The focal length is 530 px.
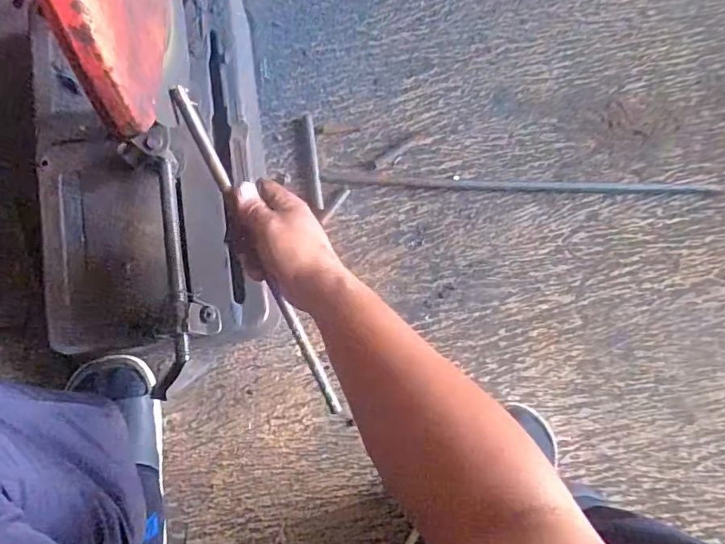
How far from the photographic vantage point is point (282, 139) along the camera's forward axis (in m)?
0.694

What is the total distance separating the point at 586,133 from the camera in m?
0.705

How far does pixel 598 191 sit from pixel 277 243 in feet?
1.493

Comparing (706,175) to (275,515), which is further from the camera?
(706,175)

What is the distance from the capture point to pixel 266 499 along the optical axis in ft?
2.021

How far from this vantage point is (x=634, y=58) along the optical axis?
2.391 feet

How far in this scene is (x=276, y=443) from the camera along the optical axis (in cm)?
62.6

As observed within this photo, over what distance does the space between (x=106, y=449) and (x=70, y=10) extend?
0.397 meters

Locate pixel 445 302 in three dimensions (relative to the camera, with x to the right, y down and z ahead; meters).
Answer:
(0.102, 0.039, 0.661)

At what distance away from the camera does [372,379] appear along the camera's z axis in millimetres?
370

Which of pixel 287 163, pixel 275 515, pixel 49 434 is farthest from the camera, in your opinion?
pixel 287 163

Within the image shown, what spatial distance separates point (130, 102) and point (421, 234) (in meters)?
0.439

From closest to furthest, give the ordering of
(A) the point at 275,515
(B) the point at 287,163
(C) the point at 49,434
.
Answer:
(C) the point at 49,434 → (A) the point at 275,515 → (B) the point at 287,163

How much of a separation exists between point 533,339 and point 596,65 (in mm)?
366

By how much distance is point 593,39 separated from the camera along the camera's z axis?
73.1 centimetres

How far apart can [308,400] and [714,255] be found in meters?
0.531

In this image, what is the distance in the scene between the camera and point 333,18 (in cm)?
72.2

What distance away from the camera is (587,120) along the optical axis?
2.325 feet

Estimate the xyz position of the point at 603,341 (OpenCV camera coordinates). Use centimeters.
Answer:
(29.3, 8.7, 66.3)

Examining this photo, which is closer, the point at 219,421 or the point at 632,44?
the point at 219,421

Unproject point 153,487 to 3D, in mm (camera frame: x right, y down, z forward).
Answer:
(-230, 237, 551)

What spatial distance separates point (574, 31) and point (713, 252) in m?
0.333
